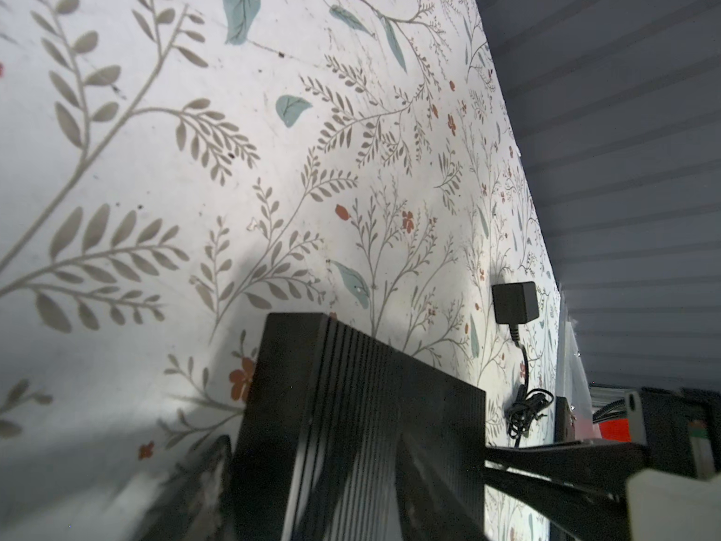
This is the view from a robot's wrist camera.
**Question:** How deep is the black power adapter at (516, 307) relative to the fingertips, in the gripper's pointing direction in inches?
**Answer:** 6.9 inches

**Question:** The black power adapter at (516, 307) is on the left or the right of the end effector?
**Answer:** right

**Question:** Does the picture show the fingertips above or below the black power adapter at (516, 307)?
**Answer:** below

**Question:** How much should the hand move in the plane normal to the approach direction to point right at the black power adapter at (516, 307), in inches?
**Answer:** right 7.3 inches, then down 2.5 inches

